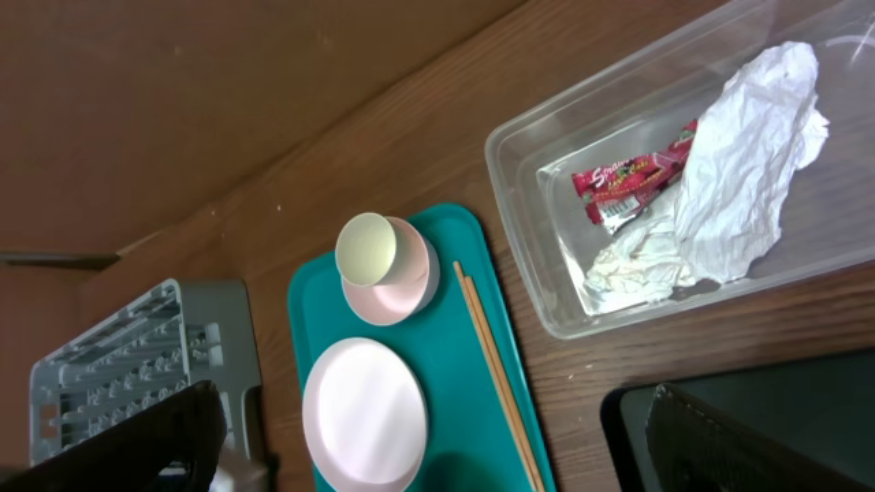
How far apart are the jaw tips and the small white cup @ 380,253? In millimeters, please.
About 360 mm

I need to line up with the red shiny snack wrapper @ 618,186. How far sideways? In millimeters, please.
156 mm to the right

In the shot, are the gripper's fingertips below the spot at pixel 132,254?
Yes

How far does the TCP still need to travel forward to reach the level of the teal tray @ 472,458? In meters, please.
About 0.256 m

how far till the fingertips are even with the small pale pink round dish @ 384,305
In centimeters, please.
About 34.6 cm

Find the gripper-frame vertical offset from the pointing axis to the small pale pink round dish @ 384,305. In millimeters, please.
194 mm down

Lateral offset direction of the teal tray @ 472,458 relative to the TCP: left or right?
Right

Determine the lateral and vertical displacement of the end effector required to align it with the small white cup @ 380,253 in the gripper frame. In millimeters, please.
56 mm to the left / 124 mm down

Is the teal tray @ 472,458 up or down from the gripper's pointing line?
Down

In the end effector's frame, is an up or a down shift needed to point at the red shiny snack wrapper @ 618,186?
Down

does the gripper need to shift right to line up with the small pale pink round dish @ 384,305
No

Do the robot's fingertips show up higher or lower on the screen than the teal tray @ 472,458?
Higher

